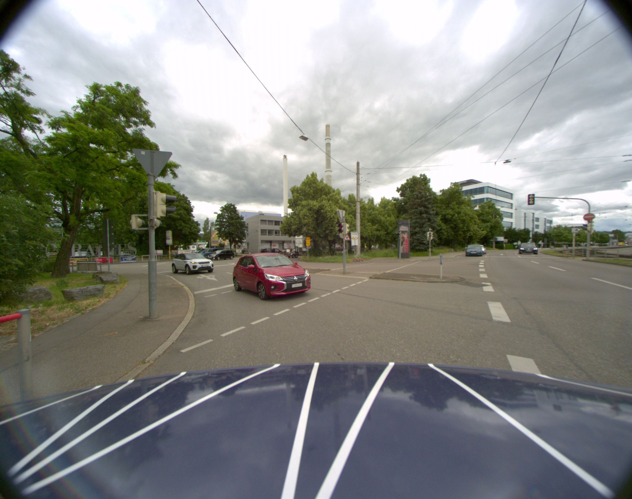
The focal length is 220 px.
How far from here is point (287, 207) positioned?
37442mm

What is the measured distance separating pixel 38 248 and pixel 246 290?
16.2ft

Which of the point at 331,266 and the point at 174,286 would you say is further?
the point at 331,266

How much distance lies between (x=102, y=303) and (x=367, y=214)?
5364 cm

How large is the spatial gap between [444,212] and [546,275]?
120 feet

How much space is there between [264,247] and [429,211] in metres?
55.8

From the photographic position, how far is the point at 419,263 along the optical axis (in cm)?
2039

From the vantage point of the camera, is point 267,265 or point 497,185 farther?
point 497,185

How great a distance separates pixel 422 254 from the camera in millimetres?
31666

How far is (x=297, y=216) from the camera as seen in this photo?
112 feet

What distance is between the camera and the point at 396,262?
22157mm

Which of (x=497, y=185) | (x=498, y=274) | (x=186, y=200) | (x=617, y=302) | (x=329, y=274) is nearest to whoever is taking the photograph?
(x=617, y=302)

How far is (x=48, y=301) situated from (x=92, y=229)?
1703 inches

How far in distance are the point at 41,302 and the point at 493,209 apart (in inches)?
3354

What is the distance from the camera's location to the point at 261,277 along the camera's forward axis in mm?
6911

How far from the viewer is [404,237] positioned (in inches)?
1092

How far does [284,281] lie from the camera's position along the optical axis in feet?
22.1

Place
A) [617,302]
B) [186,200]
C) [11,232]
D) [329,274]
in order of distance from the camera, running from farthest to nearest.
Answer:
[186,200] → [329,274] → [617,302] → [11,232]

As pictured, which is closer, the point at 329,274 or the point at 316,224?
the point at 329,274

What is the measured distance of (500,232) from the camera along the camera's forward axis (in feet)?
218

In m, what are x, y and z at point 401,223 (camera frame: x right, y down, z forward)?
(10.52, -3.52, 27.76)

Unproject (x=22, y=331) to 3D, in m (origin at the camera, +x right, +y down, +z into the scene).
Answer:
(-5.97, 1.61, 4.49)

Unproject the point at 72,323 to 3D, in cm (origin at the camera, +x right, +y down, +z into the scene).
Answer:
(-569, 166, 517)
